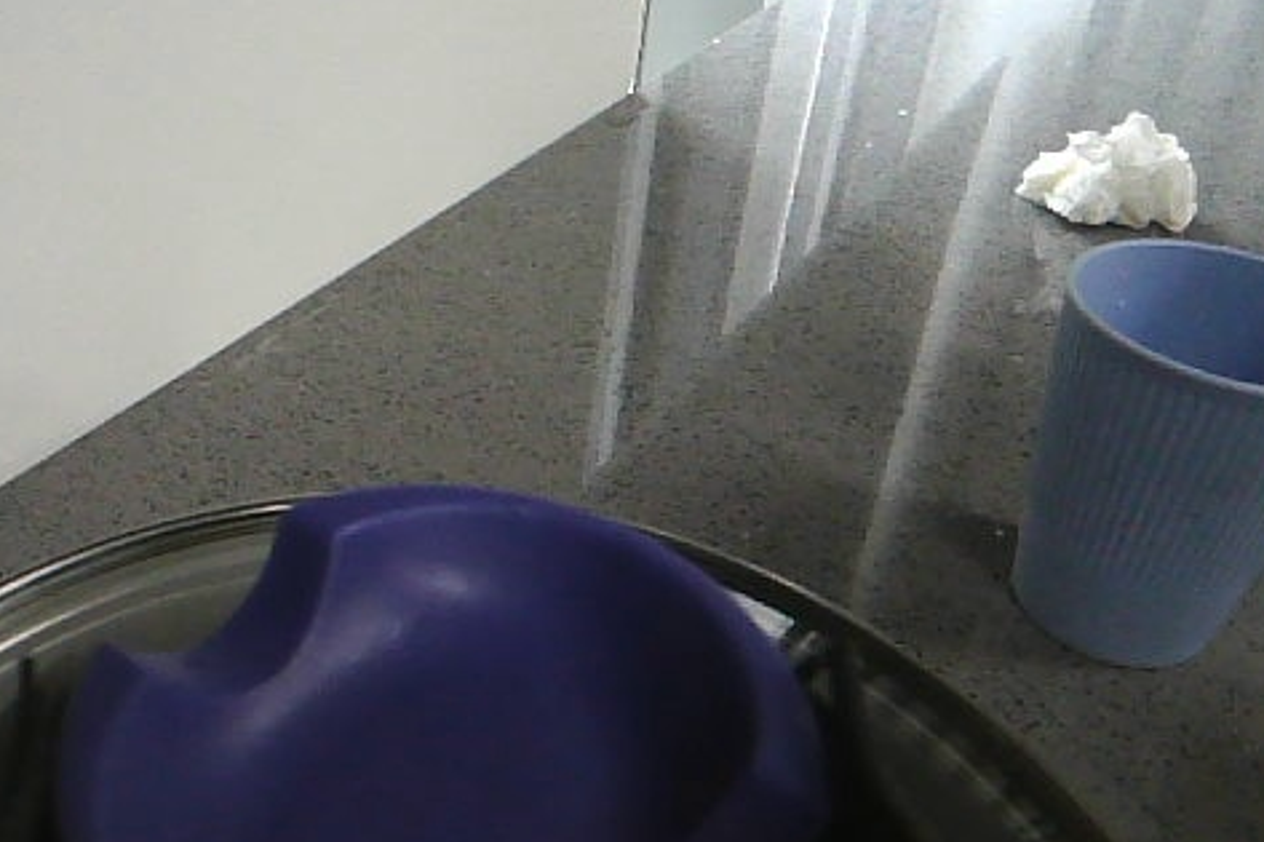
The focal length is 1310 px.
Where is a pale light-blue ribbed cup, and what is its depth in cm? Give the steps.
Pixel: (1169, 458)
Opposite edges: (1136, 664), (1206, 245)
Size in the image = sqrt((1206 - 1136)**2 + (664 - 245)**2) = 425 px
Real size ~ 12.3 cm
Depth = focal length * real size / size in the image = 1310 * 12.3 / 425 = 37.9 cm
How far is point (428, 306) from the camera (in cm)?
54.4
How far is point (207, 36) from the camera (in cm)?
43.3
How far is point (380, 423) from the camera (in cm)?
47.3
